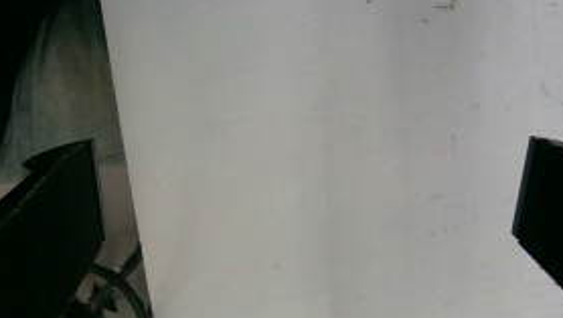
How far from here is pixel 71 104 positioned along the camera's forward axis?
41.4cm

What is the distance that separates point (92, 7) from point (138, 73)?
186 mm

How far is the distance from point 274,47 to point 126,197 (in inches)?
31.58

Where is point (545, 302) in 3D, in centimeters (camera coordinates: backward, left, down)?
(-34.6, -19.7, 10.7)

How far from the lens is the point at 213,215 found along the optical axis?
32.9cm

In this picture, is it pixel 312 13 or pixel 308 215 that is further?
pixel 308 215

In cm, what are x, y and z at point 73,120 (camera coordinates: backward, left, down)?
(-41.7, 20.2, -3.7)

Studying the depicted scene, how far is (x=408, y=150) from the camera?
1.055 feet

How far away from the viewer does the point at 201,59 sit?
0.307 meters

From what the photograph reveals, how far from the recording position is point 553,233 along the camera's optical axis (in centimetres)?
9.2

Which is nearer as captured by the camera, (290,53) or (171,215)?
(290,53)

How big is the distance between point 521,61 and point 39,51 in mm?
412

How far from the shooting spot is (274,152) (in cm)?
32.0

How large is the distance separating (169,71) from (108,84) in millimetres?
143

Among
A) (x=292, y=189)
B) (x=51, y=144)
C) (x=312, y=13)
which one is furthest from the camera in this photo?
(x=51, y=144)

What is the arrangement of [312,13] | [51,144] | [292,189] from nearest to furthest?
[312,13] → [292,189] → [51,144]

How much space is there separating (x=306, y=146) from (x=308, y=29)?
8.3cm

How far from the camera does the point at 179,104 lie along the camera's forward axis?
31.3 centimetres

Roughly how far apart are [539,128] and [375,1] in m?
0.149

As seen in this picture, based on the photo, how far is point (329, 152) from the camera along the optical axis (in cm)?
32.1

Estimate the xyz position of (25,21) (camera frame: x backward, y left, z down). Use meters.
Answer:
(-0.392, 0.240, -0.129)

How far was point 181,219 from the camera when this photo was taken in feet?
1.081

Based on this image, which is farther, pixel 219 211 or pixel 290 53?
pixel 219 211
